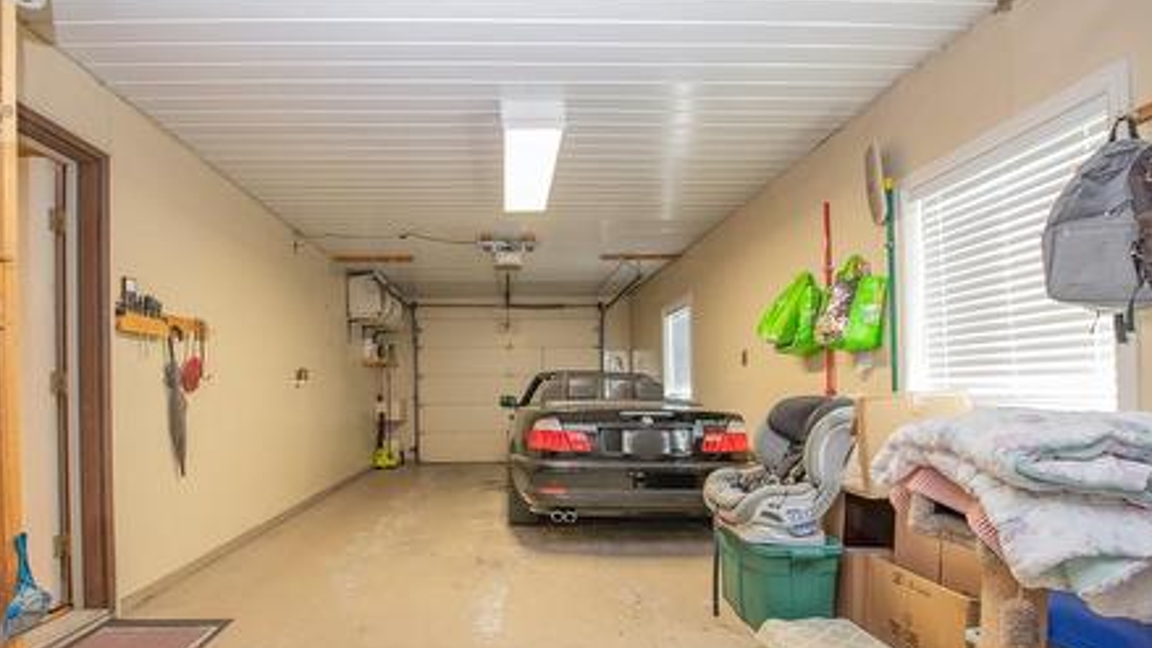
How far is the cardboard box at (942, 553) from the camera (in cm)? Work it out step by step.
Endpoints: (893, 545), (981, 572)
Actual span ≈ 31.8 cm
Apparent span = √((981 - 893)² + (572 - 545)²) = 92 px
Focal length ≈ 580 px
Depth = focal length · actual span / apparent span = 580 · 31.8 / 92 = 200.5 cm
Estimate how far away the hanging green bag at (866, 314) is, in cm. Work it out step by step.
Endpoints: (878, 274), (858, 354)
Actual span ≈ 41.5 cm
Apparent span = √((878 - 858)² + (354 - 274)²) = 82 px
Depth = focal length · actual span / apparent span = 580 · 41.5 / 82 = 293.5 cm
